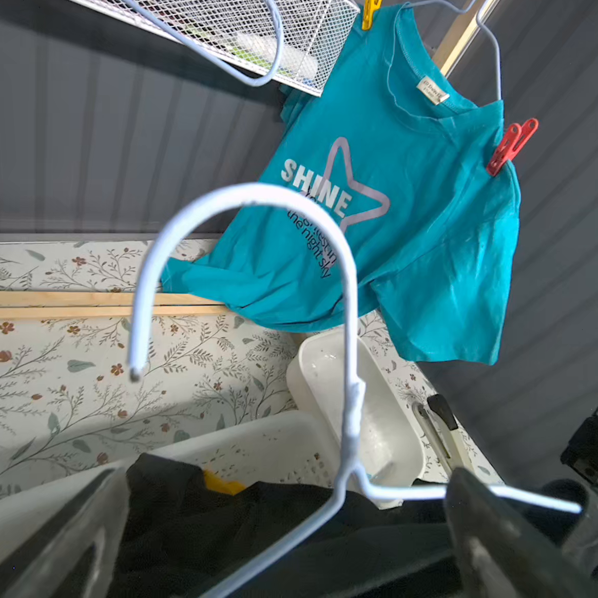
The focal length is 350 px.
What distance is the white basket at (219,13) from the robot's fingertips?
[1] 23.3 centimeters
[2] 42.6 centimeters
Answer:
2
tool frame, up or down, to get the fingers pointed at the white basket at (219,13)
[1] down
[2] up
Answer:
2
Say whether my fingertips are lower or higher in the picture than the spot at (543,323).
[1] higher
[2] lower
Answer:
2
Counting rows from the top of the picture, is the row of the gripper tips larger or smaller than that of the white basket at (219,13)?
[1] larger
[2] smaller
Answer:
1
